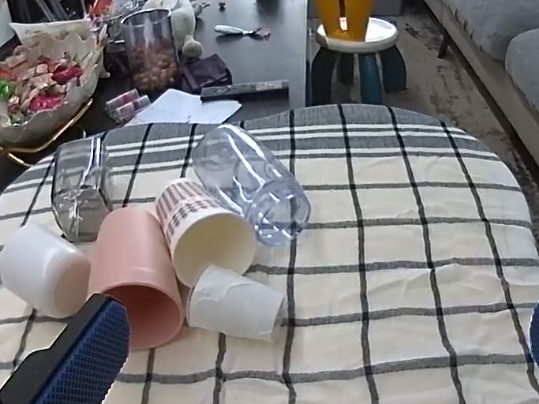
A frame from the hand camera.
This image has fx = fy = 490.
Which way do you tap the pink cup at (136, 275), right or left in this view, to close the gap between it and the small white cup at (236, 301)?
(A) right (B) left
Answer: A
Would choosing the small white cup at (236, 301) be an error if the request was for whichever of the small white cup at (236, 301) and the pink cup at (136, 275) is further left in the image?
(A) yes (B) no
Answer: A
